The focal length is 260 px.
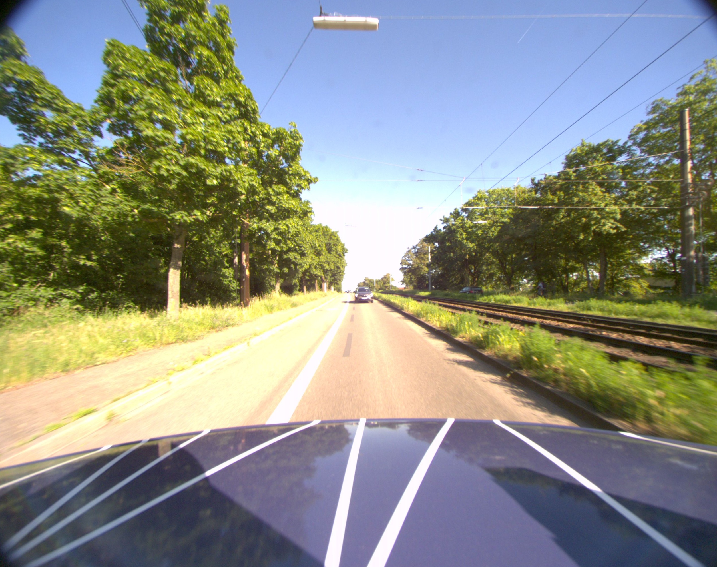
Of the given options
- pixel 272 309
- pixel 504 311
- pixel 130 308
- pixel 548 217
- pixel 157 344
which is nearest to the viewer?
pixel 157 344

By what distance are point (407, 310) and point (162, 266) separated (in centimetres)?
1281

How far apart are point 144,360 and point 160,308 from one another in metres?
9.80

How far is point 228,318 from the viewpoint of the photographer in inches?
409

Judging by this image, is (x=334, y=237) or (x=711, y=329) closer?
(x=711, y=329)

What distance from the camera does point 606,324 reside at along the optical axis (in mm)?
9472

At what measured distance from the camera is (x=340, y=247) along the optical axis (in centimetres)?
4260

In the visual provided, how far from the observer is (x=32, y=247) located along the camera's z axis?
8.43m

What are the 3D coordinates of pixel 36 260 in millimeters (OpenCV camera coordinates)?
(-11354, -804, 9455)

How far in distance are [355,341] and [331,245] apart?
4130cm

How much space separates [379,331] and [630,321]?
9.33m

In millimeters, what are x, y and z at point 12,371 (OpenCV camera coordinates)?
(-5620, 1434, 4324)

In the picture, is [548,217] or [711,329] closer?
[711,329]

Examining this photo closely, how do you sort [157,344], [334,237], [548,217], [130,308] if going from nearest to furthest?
[157,344], [130,308], [548,217], [334,237]

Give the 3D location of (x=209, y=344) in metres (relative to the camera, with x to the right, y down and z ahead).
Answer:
(-4.31, 1.77, 7.62)

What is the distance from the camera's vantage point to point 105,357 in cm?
559

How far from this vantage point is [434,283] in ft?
251

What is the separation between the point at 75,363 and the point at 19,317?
5113mm

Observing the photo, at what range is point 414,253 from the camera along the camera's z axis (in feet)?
213

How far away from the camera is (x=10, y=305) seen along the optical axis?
845 centimetres

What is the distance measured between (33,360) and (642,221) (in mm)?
29077

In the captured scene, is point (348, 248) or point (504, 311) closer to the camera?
point (504, 311)

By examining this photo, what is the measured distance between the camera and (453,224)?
41615 mm
